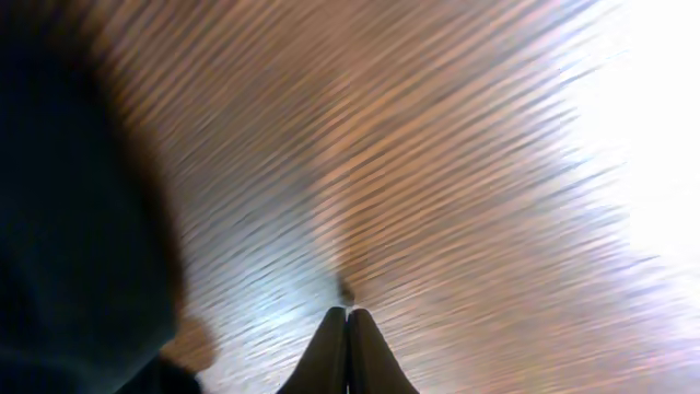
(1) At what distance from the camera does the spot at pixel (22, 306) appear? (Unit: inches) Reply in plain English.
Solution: The range from the camera to the spot at pixel (22, 306) is 3.2 inches.
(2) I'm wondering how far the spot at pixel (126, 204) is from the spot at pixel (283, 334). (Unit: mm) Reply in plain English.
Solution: Straight-line distance, the spot at pixel (283, 334) to the spot at pixel (126, 204): 59 millimetres.
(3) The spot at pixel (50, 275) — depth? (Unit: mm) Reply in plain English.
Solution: The estimated depth of the spot at pixel (50, 275) from the camera is 80 millimetres.
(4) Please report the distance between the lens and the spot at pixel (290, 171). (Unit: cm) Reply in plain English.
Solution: The spot at pixel (290, 171) lies at roughly 7.8 centimetres from the camera.
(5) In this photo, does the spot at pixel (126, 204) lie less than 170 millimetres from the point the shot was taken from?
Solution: Yep
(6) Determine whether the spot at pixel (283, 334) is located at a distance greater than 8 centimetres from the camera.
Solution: Yep
